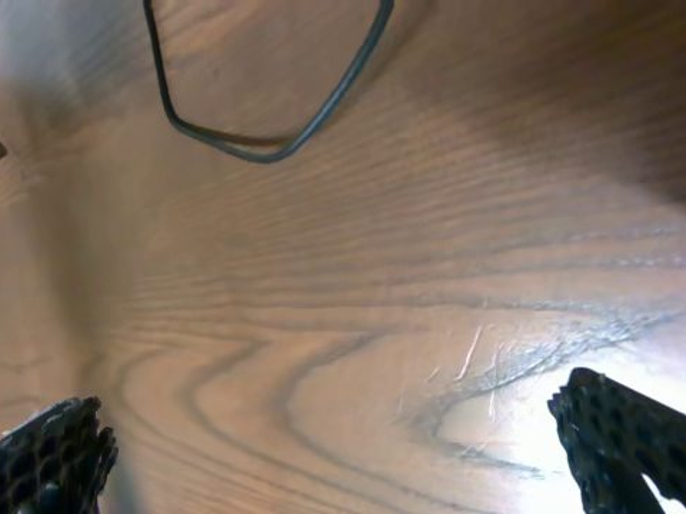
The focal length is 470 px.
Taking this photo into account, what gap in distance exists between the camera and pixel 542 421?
17.6cm

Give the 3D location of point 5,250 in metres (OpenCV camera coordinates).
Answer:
(-0.423, -0.008, 0.549)

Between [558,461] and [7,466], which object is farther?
[558,461]

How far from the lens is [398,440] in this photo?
217 millimetres

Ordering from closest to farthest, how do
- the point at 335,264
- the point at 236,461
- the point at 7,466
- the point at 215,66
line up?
the point at 7,466 → the point at 335,264 → the point at 215,66 → the point at 236,461

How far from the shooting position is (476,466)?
0.194 m

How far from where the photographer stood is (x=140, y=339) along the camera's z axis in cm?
35.8

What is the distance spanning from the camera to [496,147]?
0.175 metres

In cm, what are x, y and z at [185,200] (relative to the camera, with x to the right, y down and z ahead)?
(-10.4, -3.7, 29.9)

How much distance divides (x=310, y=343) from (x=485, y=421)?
0.094 meters

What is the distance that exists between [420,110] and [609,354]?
11.3cm

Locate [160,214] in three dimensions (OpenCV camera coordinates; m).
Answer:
(-0.128, -0.030, 0.318)

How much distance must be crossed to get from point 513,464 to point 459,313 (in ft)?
0.202

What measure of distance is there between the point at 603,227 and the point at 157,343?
0.985 ft

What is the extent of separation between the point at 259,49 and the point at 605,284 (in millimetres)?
196

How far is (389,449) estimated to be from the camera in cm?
22.0

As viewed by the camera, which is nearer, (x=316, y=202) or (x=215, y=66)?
(x=316, y=202)

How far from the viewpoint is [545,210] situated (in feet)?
0.548

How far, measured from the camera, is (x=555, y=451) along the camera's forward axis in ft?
0.572

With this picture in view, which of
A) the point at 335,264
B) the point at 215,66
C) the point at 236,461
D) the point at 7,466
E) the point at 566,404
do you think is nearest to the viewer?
the point at 7,466

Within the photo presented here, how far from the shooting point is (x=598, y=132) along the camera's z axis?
0.155m

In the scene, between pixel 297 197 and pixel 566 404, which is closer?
pixel 566 404

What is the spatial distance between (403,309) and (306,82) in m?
0.119
